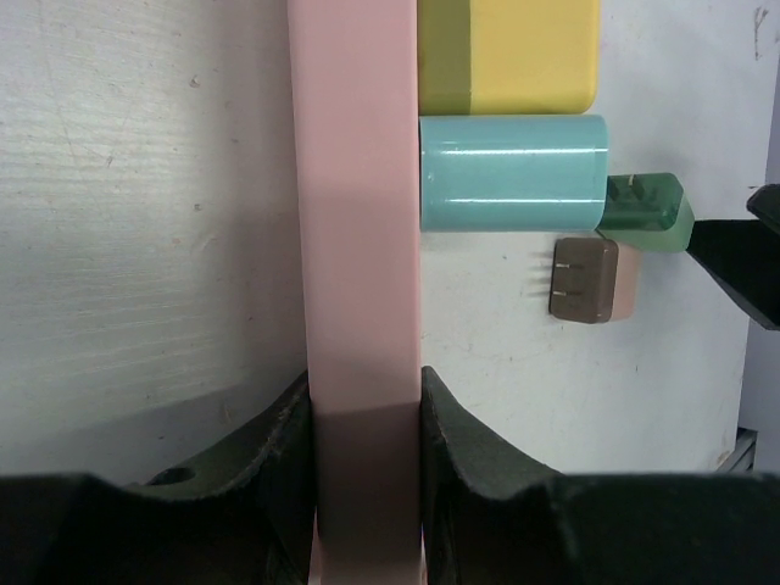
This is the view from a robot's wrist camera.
### If the image were flipped left-to-right, on which side of the teal charger at x=512, y=171 would the pink power strip at x=360, y=183 be, left or right?
1) right
2) left
1) right

### If the image is read out row by row starting from the top, is the pink power strip at x=360, y=183 reached after the yellow charger at x=506, y=55?
1) no
2) yes
2) yes

### Shifting my gaze from the yellow charger at x=506, y=55 to the pink power strip at x=360, y=183 in this shot, do my eyes move left or right?
1) right
2) left
2) left

